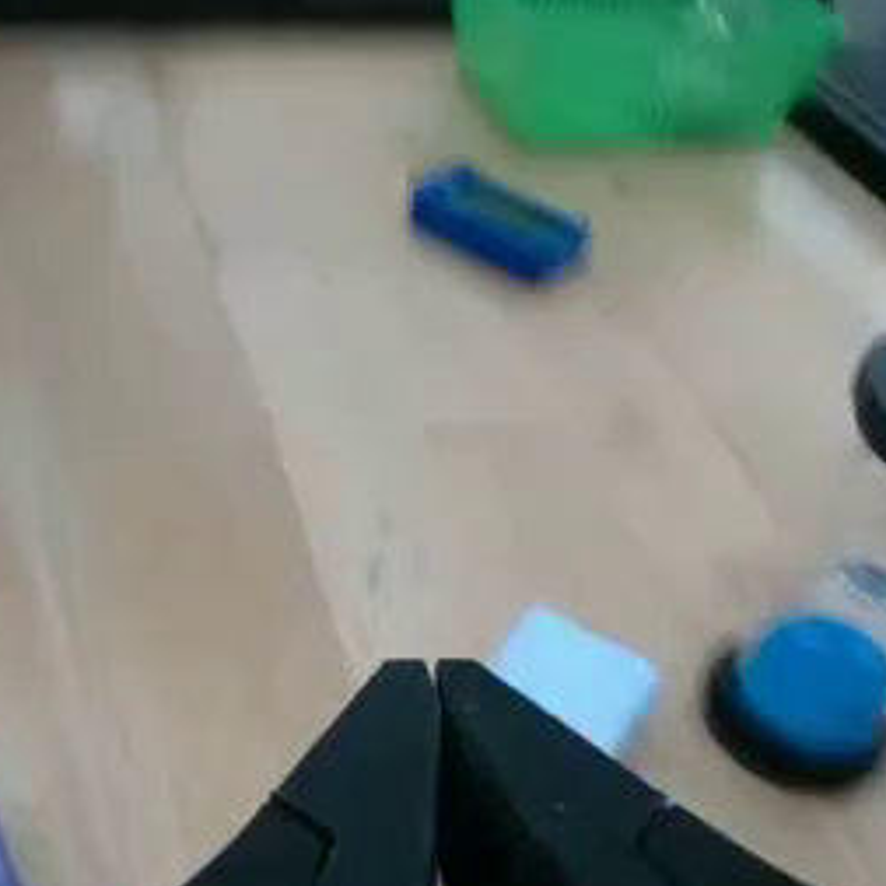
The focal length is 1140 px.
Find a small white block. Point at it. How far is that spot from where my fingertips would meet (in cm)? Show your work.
Where the fingertips would meet: pixel (430, 703), depth ≈ 10.9 cm
Small white block: pixel (597, 684), depth ≈ 26.2 cm
Ahead = object depth - fingertip depth = 26.2 - 10.9 = 15.3 cm
Right of the fingertips ≈ 5.3 cm
Down from the fingertips ≈ 2.2 cm
Total distance = sqrt(ahead^2 + right^2 + down^2) = sqrt(15.3^2 + 5.3^2 + 2.2^2) = 16.3 cm
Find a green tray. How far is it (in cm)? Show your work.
Pixel: (642, 43)
Edge pixels: (457, 42), (835, 42)
Size in pixels = 835 - 457 = 378 px
Physical size ≈ 16.4 cm
Depth = focal length * physical size / size in pixels = 1140 * 16.4 / 378 = 49.5 cm
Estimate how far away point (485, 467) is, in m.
0.338
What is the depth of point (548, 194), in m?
0.471
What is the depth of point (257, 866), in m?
0.065
